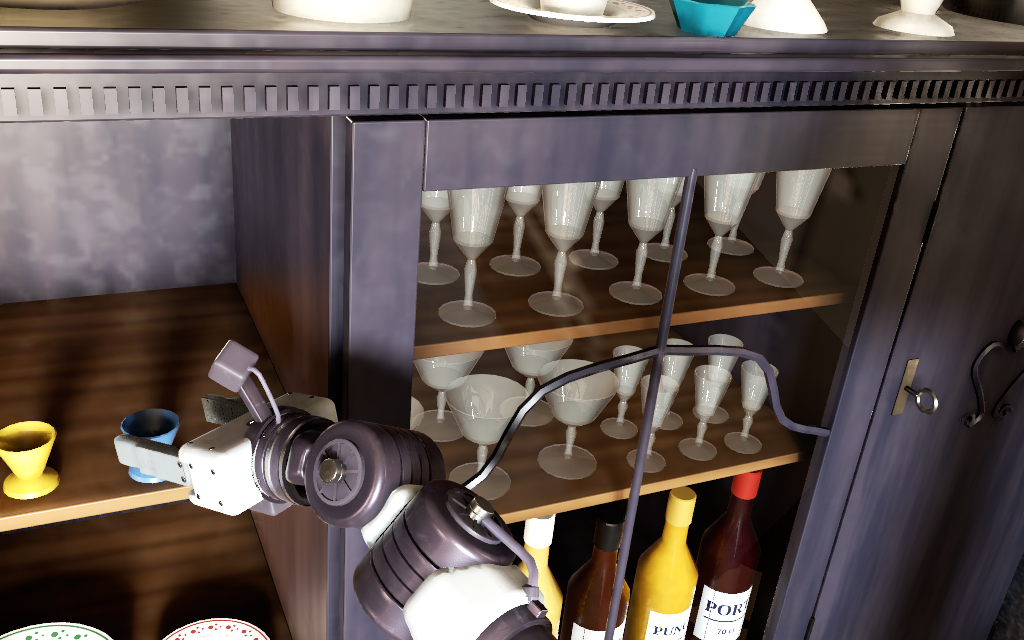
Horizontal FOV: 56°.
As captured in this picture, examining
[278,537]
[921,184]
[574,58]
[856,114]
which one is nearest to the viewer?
[574,58]

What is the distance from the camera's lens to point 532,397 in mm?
847

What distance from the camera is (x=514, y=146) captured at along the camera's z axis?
0.728 m

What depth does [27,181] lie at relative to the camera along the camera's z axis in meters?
1.014

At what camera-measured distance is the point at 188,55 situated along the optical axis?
58.7 centimetres

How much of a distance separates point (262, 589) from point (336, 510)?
588 millimetres

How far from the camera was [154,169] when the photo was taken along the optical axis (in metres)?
1.063

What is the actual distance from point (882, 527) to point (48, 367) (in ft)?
3.138

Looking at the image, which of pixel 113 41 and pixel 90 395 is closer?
pixel 113 41

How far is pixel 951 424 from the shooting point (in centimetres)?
113.2

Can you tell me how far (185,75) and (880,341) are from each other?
74.1 cm

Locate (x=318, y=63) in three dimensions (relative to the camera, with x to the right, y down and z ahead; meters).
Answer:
(-0.125, -0.166, 0.620)

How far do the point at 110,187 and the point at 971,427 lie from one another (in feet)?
3.395

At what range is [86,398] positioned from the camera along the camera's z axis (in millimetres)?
901

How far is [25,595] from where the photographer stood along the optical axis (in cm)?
108.9

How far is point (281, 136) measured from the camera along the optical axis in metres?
0.836

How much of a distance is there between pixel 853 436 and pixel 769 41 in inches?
19.19

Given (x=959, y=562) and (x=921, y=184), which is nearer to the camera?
(x=921, y=184)

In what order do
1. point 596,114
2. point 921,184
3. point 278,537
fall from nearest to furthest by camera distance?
point 596,114 < point 921,184 < point 278,537

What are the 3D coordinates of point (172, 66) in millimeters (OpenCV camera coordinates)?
(-207, -154, 584)

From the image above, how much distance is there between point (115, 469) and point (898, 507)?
883 mm

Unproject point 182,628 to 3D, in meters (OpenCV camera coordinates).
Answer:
(-0.355, 0.332, 1.033)

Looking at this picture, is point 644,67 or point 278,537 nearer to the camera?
point 644,67
